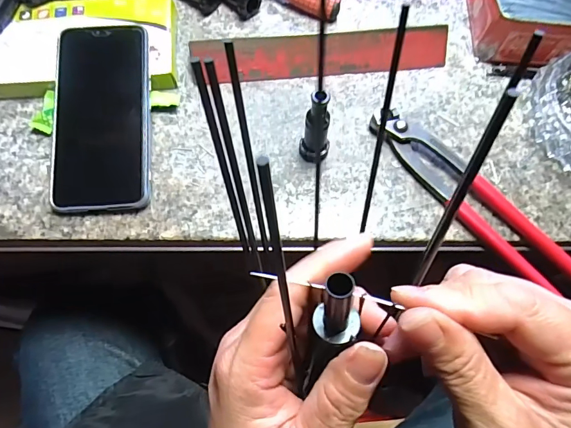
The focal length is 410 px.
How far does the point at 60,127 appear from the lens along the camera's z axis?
32.1 centimetres

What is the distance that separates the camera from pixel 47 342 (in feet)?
1.322

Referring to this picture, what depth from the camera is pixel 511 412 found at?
0.143 metres

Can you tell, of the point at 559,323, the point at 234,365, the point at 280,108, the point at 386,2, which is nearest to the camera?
the point at 559,323

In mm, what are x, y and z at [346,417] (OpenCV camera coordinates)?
(22, 75, 150)

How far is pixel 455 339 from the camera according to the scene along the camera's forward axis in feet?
0.469

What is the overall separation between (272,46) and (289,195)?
13.8cm

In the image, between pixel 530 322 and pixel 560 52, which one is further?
pixel 560 52

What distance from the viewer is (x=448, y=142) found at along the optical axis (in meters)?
0.351

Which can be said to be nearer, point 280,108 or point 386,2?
point 280,108

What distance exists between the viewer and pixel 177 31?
39.0 cm

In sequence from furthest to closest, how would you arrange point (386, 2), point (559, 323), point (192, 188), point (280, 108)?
point (386, 2), point (280, 108), point (192, 188), point (559, 323)

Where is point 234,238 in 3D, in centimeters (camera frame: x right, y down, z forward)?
(-3.9, 1.8, 31.1)

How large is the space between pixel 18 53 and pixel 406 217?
0.361 meters

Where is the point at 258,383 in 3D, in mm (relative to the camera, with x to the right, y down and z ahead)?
(-10, 66, 159)

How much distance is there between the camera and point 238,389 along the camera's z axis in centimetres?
15.9

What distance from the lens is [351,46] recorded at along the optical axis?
36.5 centimetres

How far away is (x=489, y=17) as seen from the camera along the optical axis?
1.189ft

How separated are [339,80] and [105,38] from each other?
0.206 metres

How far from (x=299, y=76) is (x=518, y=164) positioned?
0.204 meters

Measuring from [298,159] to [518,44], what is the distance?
0.734ft

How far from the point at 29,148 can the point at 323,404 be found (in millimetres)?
320

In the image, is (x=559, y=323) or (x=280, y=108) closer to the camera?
(x=559, y=323)
